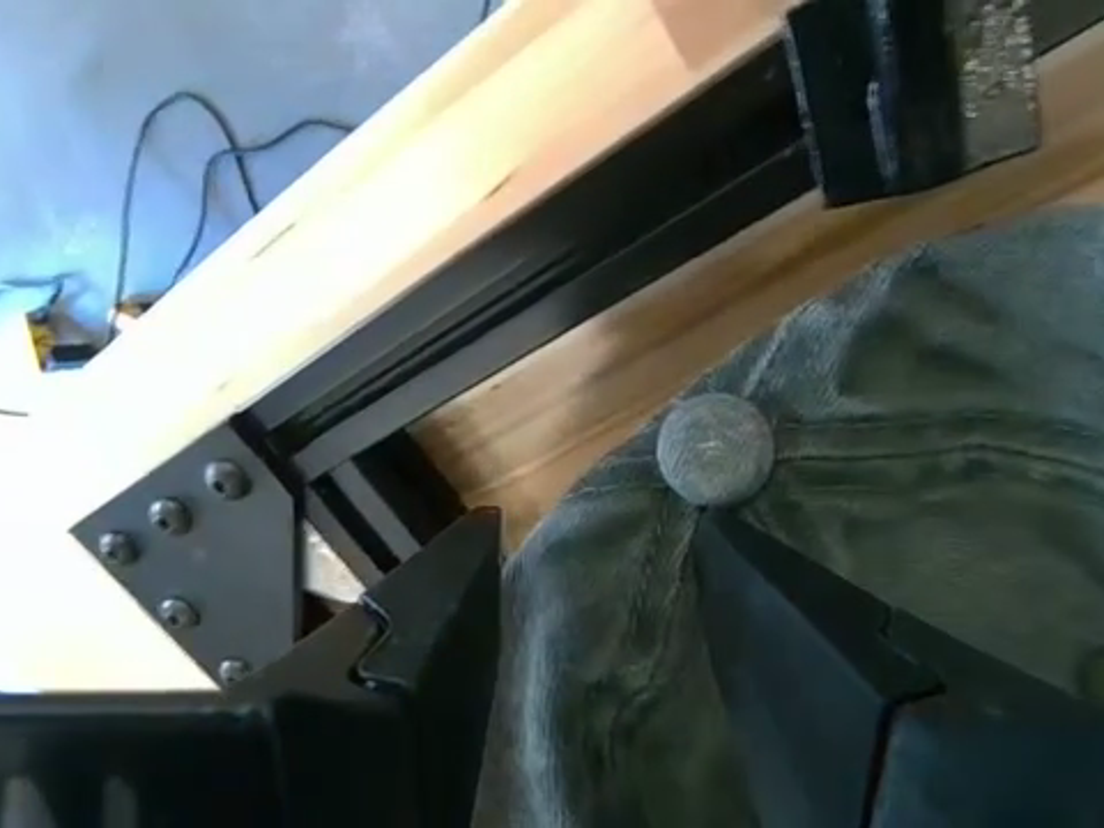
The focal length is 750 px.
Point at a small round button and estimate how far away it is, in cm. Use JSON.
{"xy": [714, 445], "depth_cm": 10.3}
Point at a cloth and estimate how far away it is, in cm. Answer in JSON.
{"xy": [1010, 451], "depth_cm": 10.3}
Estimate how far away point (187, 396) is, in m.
0.167
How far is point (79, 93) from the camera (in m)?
1.175
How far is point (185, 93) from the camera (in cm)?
110.7
